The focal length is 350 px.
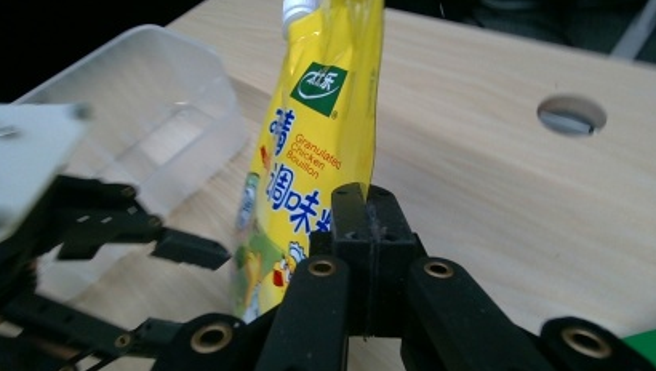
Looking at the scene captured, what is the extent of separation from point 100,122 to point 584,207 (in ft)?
1.409

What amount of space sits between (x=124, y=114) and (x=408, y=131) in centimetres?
29.4

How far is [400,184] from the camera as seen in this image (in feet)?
0.910

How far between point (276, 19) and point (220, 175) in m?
0.267

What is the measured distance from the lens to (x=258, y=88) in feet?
1.289

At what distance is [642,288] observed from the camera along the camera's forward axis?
200 mm

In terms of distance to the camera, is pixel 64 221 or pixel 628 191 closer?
pixel 64 221

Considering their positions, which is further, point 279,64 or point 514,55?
point 279,64

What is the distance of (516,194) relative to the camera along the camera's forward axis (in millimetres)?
251

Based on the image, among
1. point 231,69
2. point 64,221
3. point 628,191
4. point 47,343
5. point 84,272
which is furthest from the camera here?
point 231,69

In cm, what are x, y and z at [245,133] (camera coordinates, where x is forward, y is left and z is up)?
(33.3, 7.9, 5.0)

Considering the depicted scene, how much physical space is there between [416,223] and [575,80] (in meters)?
0.195

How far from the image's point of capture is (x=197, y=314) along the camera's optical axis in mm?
250

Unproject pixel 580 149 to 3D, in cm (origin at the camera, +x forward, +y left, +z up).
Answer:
(26.1, -18.9, 2.7)

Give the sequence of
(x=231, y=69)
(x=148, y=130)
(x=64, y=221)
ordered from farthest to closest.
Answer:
(x=231, y=69)
(x=148, y=130)
(x=64, y=221)

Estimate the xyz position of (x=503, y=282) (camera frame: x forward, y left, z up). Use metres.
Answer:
(0.219, -0.110, -0.061)

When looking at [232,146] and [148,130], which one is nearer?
[232,146]

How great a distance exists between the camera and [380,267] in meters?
0.075

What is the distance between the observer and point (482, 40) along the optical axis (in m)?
0.357

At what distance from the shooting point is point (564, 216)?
234mm

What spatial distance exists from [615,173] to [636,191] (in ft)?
0.055

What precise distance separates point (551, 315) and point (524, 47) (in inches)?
10.15

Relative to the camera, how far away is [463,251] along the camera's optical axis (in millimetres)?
235
